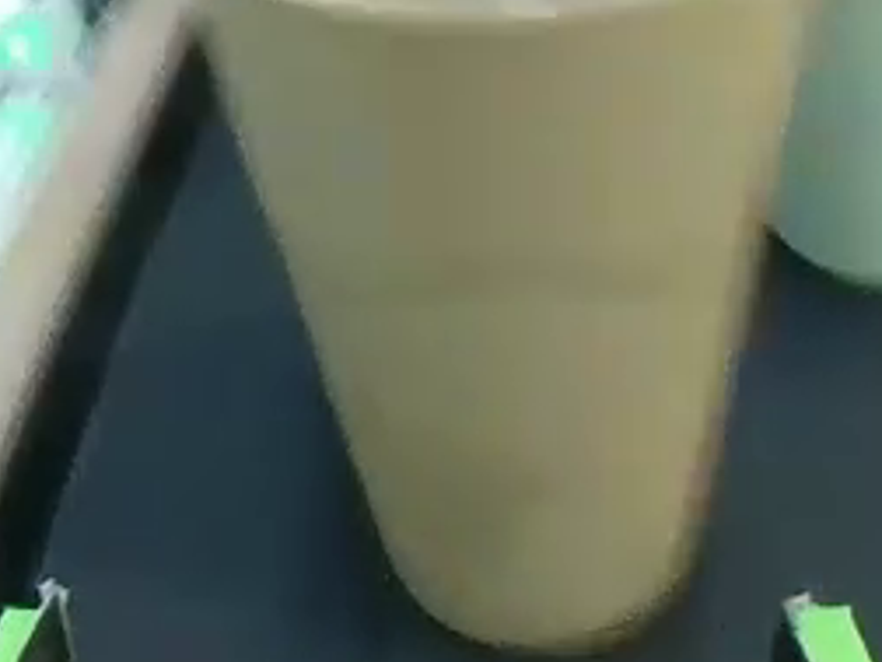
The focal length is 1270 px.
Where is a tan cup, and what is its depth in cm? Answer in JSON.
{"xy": [547, 176], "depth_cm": 14.7}
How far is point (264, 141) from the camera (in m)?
0.164
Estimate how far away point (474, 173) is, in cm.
14.6
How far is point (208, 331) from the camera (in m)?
0.325
